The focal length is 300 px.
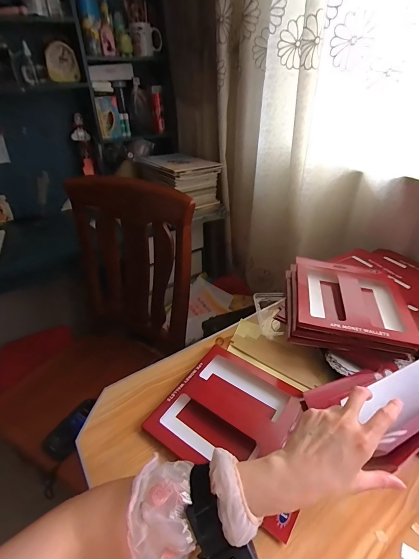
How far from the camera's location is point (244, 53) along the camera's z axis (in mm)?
947

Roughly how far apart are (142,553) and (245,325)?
1.353 feet

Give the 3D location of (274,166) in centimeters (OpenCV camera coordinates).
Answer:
(22.3, -39.0, 103.2)

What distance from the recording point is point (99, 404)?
49.8 centimetres

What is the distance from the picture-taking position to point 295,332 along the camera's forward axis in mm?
529

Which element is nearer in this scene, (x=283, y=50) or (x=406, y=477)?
(x=406, y=477)

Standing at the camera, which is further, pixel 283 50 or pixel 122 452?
pixel 283 50

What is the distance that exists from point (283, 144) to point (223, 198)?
1.042ft

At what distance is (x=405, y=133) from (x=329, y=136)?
176mm

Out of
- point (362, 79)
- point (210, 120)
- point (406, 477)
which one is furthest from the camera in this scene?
point (210, 120)

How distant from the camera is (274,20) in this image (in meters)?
0.799

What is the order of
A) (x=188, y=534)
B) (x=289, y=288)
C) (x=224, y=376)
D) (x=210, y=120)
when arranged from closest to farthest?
1. (x=188, y=534)
2. (x=224, y=376)
3. (x=289, y=288)
4. (x=210, y=120)

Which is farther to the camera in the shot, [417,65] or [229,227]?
[229,227]

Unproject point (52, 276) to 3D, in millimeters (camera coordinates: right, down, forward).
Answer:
(-629, -10, 1197)

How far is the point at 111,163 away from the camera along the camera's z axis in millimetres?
1175

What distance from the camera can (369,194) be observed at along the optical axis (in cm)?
80.3

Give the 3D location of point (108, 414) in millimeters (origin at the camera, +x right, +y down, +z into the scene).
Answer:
(-163, 219, 484)

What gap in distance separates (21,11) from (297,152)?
0.901 metres

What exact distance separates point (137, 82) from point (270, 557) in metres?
1.408

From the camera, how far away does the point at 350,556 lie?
13.23 inches

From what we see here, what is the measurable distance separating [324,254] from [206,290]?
0.582 metres

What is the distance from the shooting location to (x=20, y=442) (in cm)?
114.6

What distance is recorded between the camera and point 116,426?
1.540ft
